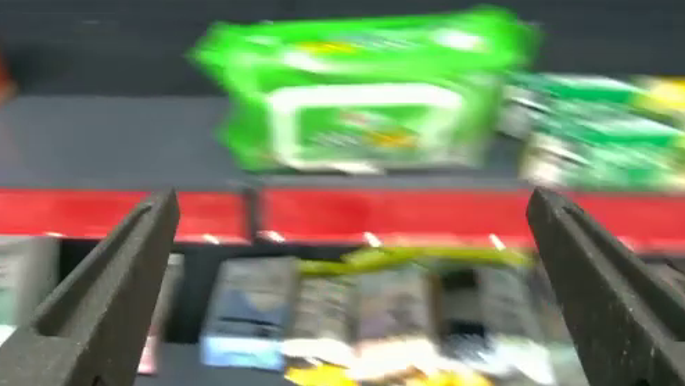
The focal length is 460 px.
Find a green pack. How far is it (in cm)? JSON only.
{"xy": [365, 95], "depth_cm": 27.9}
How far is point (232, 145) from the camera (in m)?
0.362
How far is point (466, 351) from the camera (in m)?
0.588
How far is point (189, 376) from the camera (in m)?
0.680
